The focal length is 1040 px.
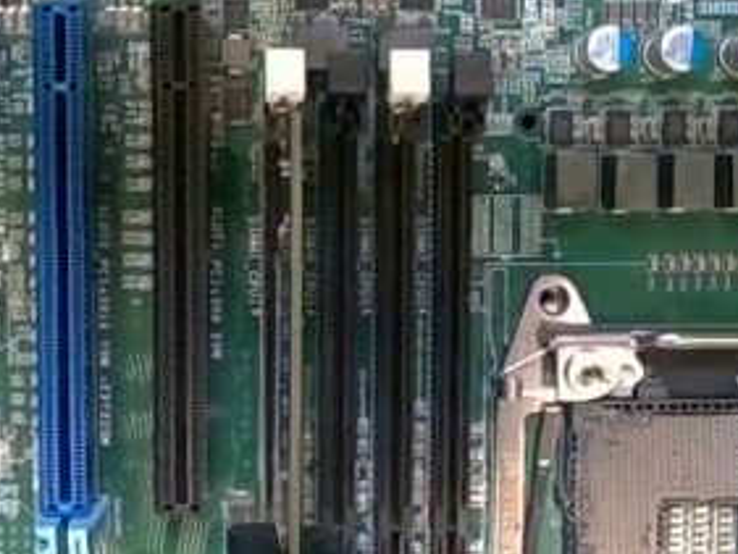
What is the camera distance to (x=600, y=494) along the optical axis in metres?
0.197

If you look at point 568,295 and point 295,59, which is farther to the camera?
point 568,295

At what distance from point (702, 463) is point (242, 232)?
0.305ft

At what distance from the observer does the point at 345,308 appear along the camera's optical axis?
0.187 metres

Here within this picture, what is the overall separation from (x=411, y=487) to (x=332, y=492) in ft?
0.047

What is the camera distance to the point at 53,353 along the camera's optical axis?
0.174m

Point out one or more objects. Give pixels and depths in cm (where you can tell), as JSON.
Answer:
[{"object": "motherboard", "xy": [697, 229], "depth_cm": 19.6}, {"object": "ram", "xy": [298, 384]}]

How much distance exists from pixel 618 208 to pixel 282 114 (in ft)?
0.201

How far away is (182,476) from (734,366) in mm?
101

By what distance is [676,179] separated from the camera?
0.622 ft

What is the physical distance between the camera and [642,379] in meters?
0.196

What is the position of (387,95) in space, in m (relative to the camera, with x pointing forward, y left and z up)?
(0.182, -0.003, 0.032)

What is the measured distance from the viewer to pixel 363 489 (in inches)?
7.52

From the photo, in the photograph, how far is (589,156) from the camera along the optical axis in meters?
0.187

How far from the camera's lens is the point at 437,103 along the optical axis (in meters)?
0.184

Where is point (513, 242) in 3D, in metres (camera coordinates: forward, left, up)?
(0.192, -0.025, 0.006)

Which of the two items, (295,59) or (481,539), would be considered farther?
(481,539)
